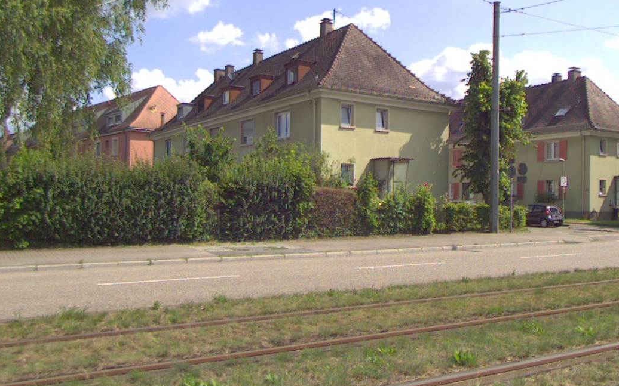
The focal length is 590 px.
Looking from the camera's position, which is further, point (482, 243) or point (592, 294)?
point (482, 243)

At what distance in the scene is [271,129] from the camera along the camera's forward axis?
2595cm

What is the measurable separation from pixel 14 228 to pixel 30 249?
4.21 ft

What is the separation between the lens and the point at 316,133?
2815 centimetres

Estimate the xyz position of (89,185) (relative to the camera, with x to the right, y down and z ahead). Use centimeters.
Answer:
(-694, -24, 1853)

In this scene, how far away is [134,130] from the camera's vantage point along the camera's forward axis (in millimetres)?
52148

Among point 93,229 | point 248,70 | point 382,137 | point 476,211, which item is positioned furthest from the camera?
point 248,70

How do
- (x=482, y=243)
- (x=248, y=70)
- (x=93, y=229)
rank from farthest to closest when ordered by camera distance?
(x=248, y=70)
(x=482, y=243)
(x=93, y=229)

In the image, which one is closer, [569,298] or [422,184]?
[569,298]

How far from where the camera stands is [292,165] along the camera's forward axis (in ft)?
73.1

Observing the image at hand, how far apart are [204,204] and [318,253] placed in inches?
213

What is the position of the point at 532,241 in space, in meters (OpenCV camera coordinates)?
(8.48, 1.76, 22.44)

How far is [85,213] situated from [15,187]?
6.91 ft

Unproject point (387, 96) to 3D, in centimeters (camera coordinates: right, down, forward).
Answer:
(397, -477, 3006)

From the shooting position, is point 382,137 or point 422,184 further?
point 382,137

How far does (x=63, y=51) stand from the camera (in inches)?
734

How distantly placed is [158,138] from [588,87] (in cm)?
3390

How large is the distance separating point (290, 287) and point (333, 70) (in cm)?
2066

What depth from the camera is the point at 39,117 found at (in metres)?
18.0

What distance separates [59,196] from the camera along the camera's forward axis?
59.2ft

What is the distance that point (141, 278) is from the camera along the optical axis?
11.4 metres

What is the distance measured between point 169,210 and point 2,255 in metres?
5.67

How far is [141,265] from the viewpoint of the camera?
47.1 ft
